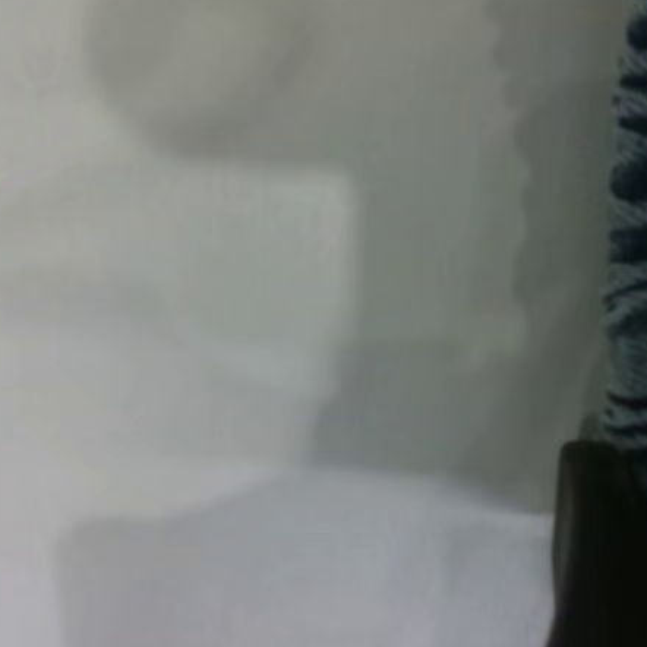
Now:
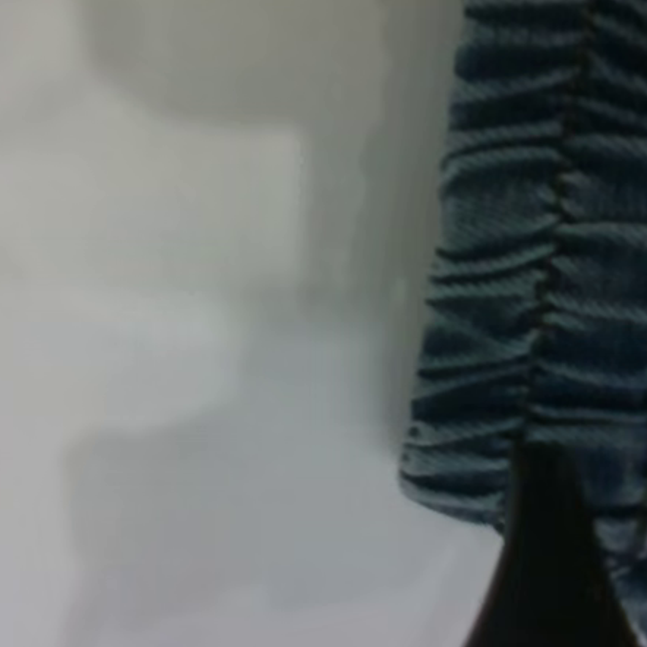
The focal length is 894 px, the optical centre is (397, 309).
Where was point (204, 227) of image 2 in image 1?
[237, 308]
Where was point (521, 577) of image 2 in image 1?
on the gripper
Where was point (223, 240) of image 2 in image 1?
[258, 324]
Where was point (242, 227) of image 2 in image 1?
[281, 310]
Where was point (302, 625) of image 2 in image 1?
out of view
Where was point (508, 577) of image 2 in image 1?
on the gripper
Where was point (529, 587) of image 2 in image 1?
on the gripper
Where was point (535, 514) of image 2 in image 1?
on the gripper
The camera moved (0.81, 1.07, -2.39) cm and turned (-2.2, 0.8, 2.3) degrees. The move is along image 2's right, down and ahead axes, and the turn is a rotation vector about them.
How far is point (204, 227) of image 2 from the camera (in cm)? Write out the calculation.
Match in image 1: (237, 308)
Lens distortion: small
Without the rotation = (237, 308) rotated by (2.2, -0.8, -2.3) degrees = (223, 280)
Disparity in y = 280 - 227 = 53 px
Pixels from centre = 280 - 309 = -29 px
Depth = (focal length * move down - pixels from centre * move ahead) / disparity = (894 * 1.07 - (-29) * (-2.39)) / 53 = (956.58 - 69.31) / 53 = 887.27 / 53 = 16.7 cm
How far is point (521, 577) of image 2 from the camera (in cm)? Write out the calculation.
Match in image 1: it moves with the camera, so can't triangulate
Estimated depth: about 9.1 cm
